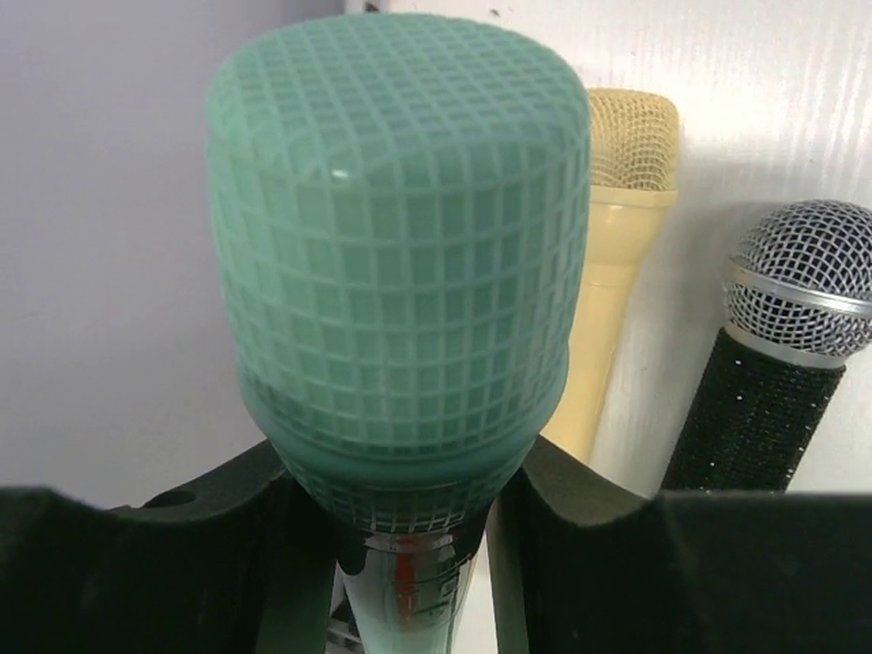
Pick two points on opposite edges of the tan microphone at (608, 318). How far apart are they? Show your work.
Physical size ≈ 13.9 cm
Endpoints: (589, 459), (640, 91)
Size in pixels = √((640 − 589)² + (459 − 91)²) = 372 px
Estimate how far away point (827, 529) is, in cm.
3.3
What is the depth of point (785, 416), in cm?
17.3
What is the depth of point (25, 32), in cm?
15.4
